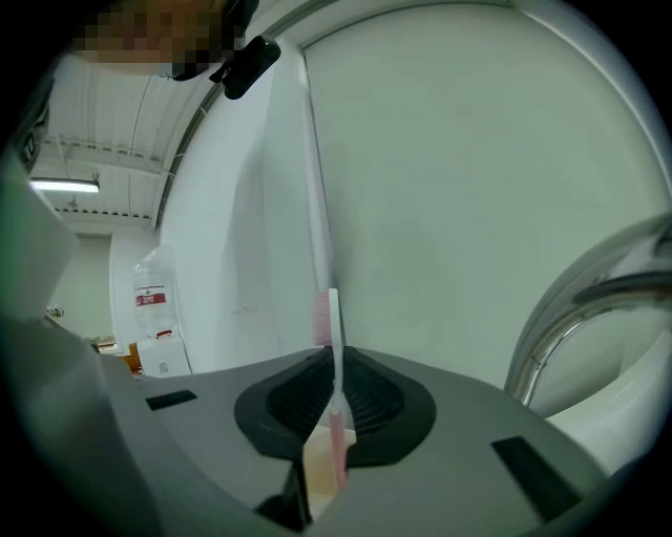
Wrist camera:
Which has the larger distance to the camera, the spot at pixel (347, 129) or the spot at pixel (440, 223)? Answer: Looks like the spot at pixel (347, 129).
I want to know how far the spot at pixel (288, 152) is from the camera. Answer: Maybe 12.2 inches.
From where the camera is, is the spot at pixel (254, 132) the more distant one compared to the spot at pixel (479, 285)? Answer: Yes.
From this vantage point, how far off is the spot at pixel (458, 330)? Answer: About 9.1 inches from the camera.
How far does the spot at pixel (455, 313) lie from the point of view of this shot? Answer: Roughly 9.3 inches from the viewpoint.
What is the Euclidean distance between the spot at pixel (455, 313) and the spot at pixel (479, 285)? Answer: About 2.5 inches apart.
